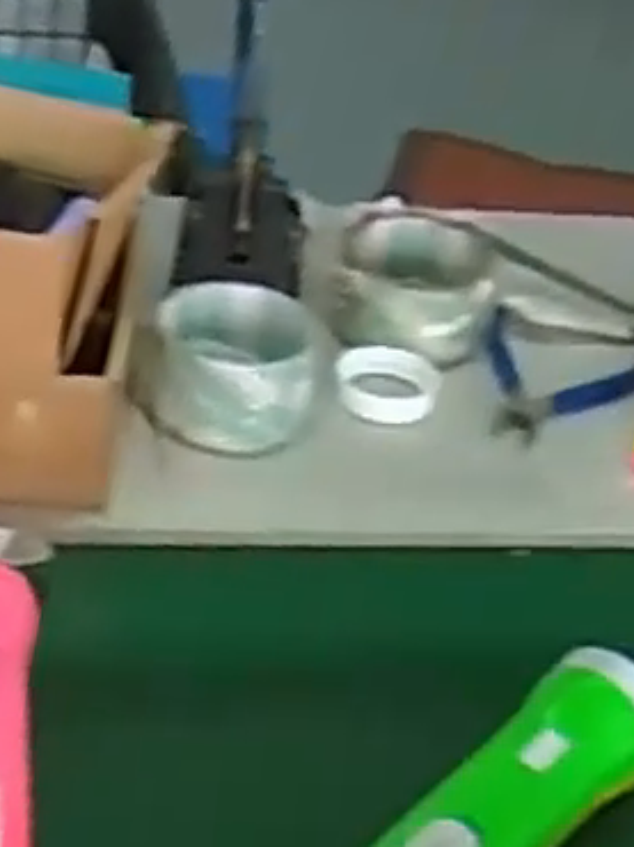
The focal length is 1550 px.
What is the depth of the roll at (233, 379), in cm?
77.9
